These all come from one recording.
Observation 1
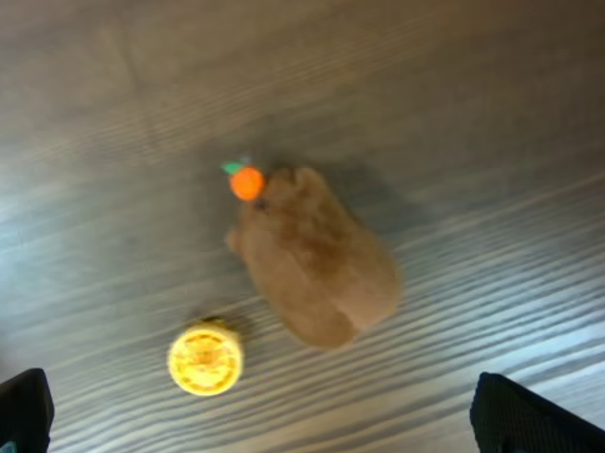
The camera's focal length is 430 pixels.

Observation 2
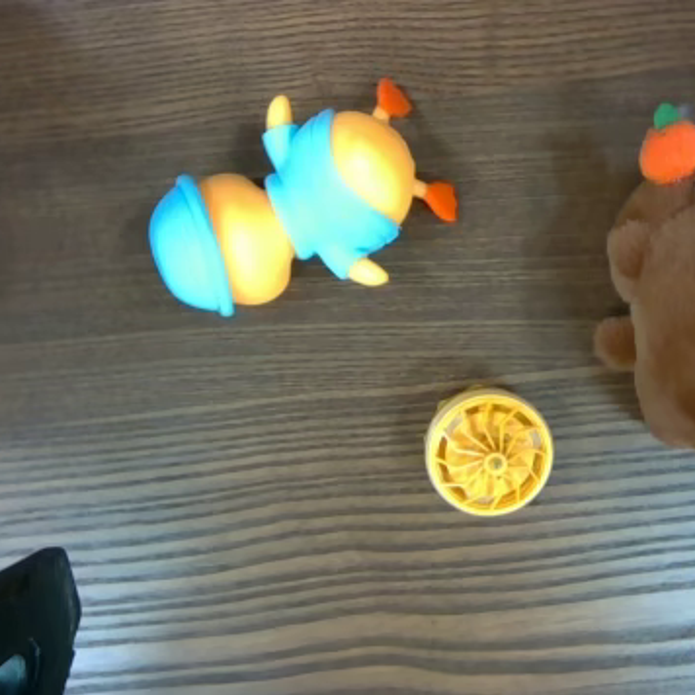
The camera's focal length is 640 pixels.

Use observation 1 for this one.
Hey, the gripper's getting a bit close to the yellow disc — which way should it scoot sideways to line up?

left

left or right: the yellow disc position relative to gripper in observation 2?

right

